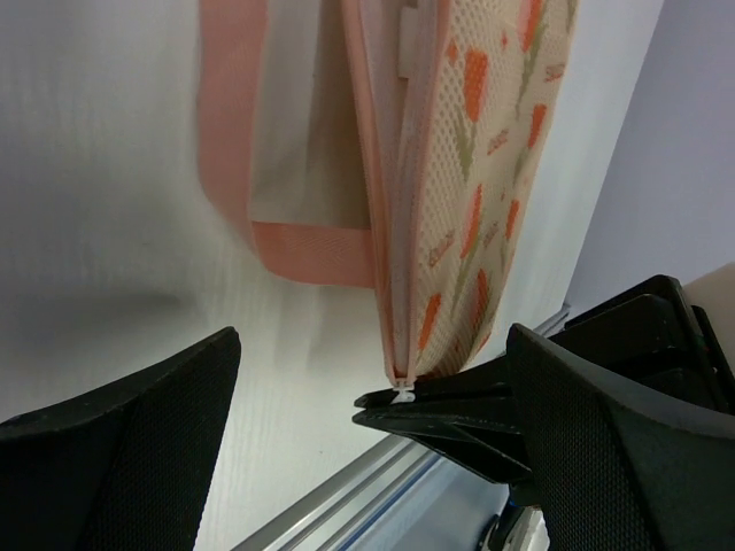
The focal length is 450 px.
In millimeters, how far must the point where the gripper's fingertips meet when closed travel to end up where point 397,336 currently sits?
14

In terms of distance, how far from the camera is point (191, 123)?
0.419ft

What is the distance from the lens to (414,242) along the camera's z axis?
143mm

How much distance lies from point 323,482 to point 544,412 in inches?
7.52

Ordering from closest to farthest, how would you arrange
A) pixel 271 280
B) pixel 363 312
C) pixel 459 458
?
pixel 271 280, pixel 459 458, pixel 363 312

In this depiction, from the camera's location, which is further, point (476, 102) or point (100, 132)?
point (476, 102)

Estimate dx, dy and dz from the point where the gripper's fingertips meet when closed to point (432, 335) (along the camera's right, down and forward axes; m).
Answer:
(0.024, 0.004, 0.026)

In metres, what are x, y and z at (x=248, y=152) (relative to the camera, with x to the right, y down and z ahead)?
(-0.040, -0.041, 0.145)

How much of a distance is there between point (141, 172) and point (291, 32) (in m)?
0.07

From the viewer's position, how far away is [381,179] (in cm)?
13.8

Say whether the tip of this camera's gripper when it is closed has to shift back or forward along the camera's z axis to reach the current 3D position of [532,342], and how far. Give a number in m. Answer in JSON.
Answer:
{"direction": "back", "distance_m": 0.025}

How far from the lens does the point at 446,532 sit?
566mm

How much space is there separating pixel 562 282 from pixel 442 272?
0.59 meters

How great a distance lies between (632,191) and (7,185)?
2.582 feet

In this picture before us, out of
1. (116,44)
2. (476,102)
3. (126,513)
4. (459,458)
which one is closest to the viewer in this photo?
(126,513)

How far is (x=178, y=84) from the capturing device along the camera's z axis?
121 millimetres

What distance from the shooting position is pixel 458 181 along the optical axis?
6.11 inches

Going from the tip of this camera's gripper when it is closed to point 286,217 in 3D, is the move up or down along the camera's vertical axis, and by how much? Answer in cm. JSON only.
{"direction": "up", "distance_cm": 4.0}

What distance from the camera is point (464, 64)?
0.451ft

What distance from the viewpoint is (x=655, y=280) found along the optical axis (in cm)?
16.8

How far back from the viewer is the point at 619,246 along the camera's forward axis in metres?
0.73

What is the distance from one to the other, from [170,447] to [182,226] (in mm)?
66

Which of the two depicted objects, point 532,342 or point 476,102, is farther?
point 476,102

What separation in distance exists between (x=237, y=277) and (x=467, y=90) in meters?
0.10

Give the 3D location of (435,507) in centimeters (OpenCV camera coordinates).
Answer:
(6.7, 25.1, 48.7)

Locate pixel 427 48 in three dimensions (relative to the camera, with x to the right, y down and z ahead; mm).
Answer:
(15, -65, 126)

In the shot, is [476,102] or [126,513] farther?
[476,102]
